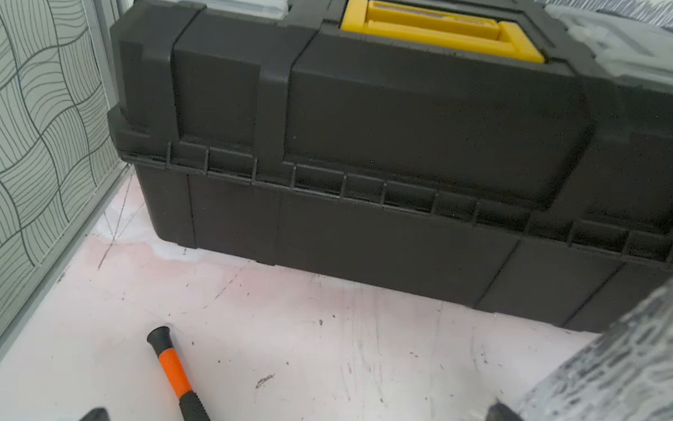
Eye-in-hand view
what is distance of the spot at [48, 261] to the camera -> The camera is 0.341m from the spot at [48, 261].
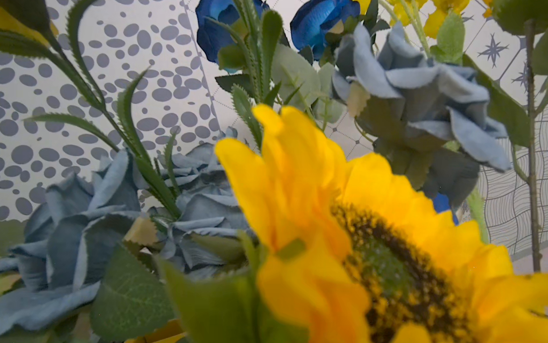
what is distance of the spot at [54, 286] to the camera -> The camera is 0.118m from the spot at [54, 286].
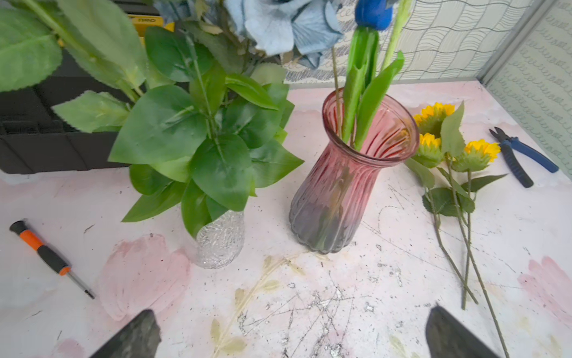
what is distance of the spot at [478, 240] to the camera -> The camera is 0.469m from the spot at [478, 240].
